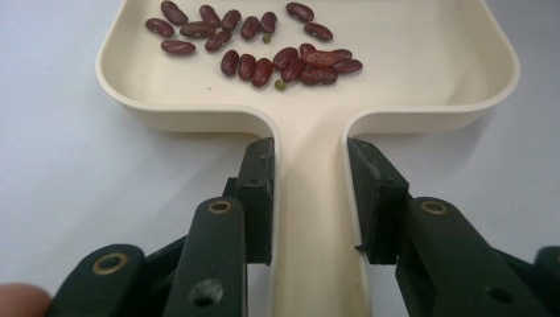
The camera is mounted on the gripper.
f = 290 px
The distance from the beans near <264, 60> to pixel <148, 225> is 86mm.
The z-distance from the camera to the beans near <264, 60> is 127mm.
Ranking pixel <148, 225> and pixel <242, 262> by depth, the farther comes out as pixel <148, 225>.
Going straight from pixel <177, 184> to pixel <418, 204> covers 97mm.
The straight-line distance between pixel <171, 161> and pixel <234, 58> is 54mm.
